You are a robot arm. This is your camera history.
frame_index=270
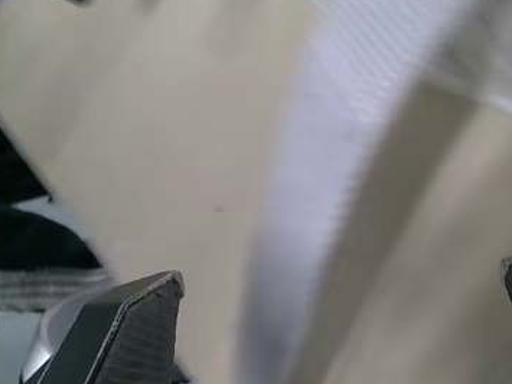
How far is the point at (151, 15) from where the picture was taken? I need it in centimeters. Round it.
22
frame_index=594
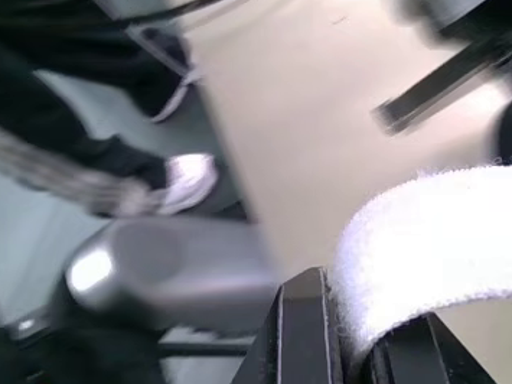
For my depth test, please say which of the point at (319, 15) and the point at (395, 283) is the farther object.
point at (319, 15)
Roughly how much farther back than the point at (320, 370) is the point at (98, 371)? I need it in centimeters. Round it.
26
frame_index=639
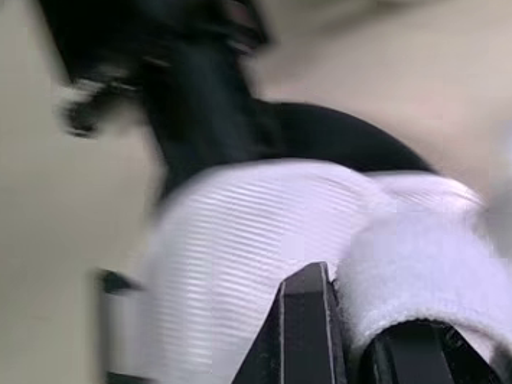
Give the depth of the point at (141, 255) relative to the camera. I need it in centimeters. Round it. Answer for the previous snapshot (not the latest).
37
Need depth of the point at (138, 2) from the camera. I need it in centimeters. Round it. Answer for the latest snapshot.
15
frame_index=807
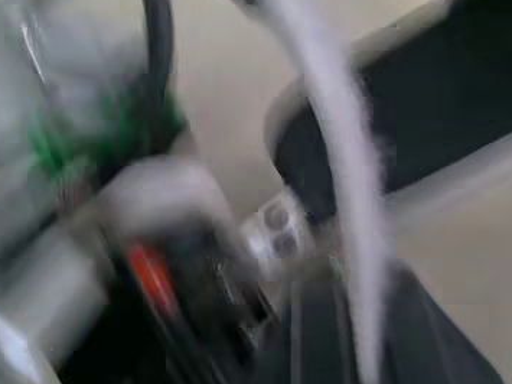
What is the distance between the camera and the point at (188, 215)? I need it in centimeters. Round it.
15
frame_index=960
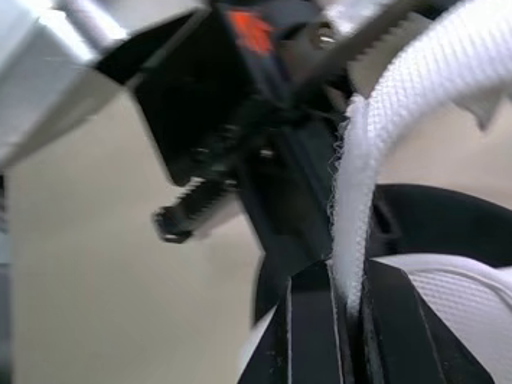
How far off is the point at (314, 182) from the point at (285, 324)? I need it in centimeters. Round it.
6
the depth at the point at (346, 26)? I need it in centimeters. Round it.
12
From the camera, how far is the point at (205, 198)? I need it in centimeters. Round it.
17
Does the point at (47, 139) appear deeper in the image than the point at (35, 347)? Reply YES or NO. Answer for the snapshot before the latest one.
YES.
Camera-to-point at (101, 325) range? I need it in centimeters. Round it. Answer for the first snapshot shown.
8
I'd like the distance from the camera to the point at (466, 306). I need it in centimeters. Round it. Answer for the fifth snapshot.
10
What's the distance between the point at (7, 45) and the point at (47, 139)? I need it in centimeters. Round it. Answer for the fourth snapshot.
4
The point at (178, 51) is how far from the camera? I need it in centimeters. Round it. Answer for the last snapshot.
13
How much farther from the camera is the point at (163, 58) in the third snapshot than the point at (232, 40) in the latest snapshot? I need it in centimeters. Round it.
4
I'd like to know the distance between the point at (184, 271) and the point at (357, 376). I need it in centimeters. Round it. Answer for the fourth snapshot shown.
8
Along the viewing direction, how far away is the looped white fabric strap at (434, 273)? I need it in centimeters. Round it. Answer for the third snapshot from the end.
8
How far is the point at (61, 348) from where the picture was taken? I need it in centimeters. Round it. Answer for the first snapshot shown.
7
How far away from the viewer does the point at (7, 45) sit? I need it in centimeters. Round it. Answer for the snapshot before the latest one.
20
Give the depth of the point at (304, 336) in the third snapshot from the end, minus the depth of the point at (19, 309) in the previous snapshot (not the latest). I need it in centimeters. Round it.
-7
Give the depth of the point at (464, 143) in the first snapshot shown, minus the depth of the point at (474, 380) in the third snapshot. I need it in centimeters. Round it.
6
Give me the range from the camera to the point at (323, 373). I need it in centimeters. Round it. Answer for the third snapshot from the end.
7
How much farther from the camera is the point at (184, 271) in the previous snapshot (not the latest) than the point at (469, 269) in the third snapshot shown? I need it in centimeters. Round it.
6
